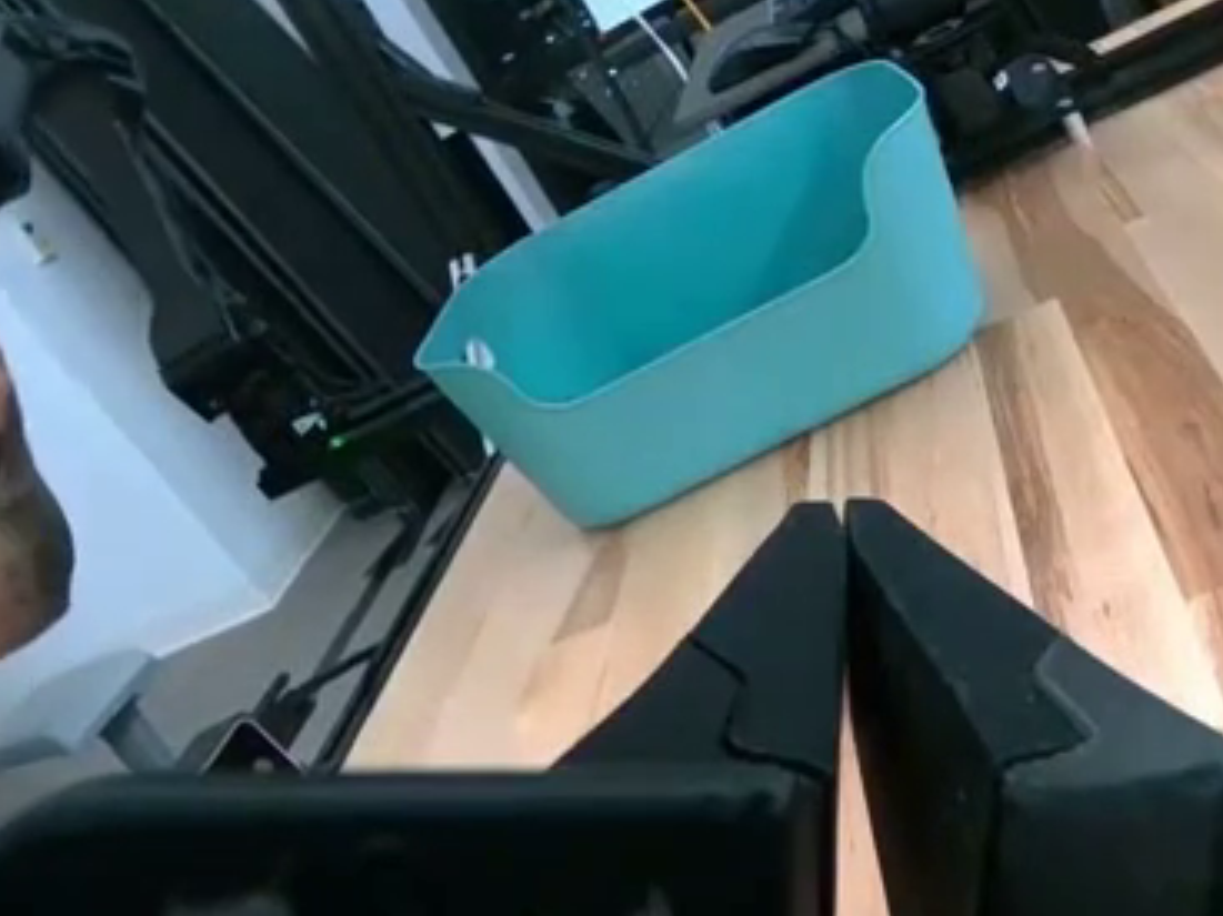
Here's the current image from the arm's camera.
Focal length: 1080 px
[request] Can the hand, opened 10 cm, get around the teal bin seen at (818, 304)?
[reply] Nope.
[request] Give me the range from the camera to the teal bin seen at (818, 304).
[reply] About 47.0 cm.
